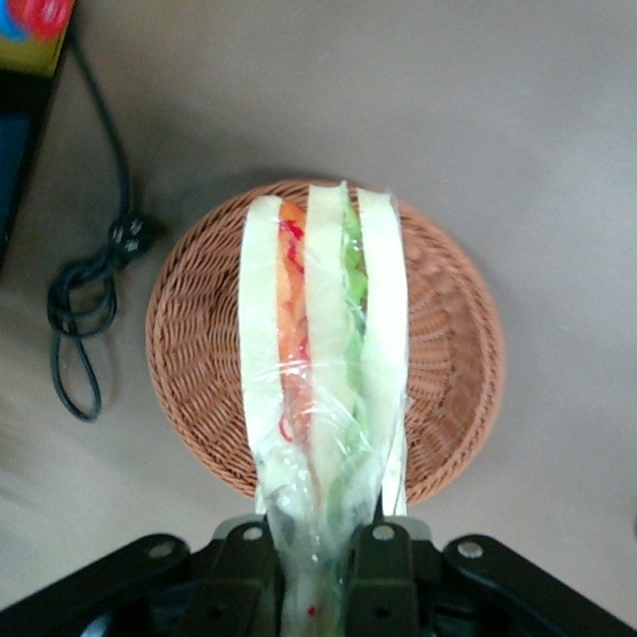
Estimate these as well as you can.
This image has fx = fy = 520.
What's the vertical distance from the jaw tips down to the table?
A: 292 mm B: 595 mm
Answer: A
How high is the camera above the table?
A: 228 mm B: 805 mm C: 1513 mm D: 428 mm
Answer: D
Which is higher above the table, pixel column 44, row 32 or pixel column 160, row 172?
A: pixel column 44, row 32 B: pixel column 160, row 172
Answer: A
